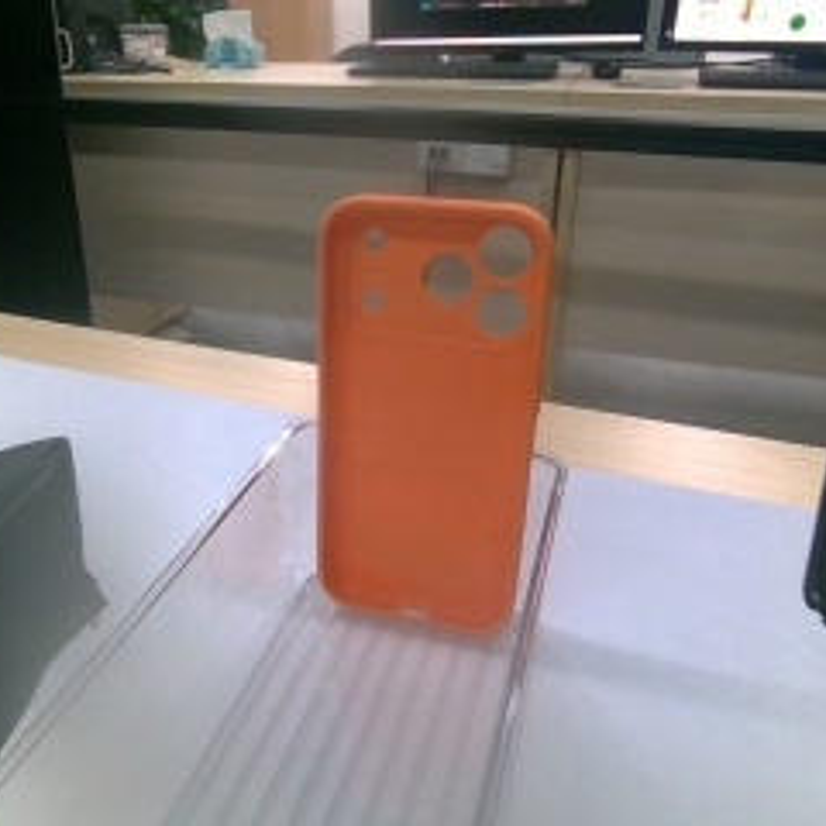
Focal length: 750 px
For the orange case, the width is 7.4 centimeters.
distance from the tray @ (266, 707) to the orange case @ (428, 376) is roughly 12.4 centimeters
